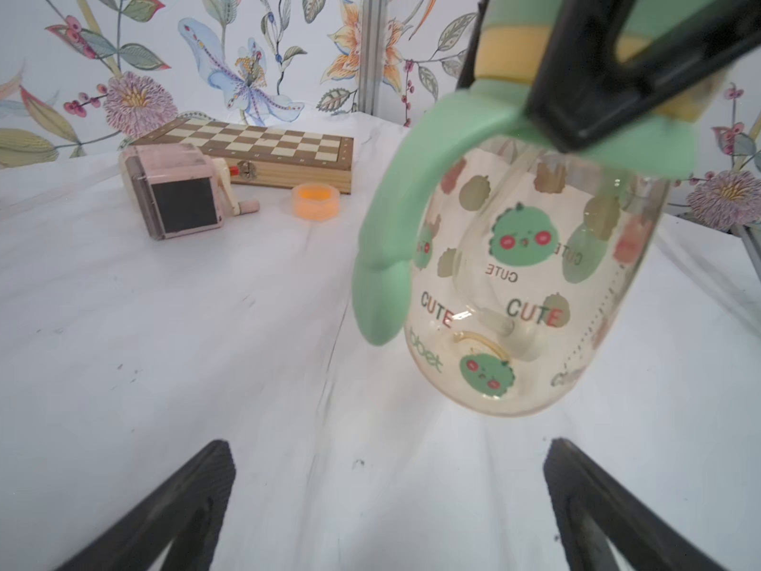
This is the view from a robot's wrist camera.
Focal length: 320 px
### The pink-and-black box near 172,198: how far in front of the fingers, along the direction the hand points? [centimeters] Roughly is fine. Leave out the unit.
20

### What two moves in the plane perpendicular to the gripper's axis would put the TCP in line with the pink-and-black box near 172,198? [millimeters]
179 to the left and 25 up

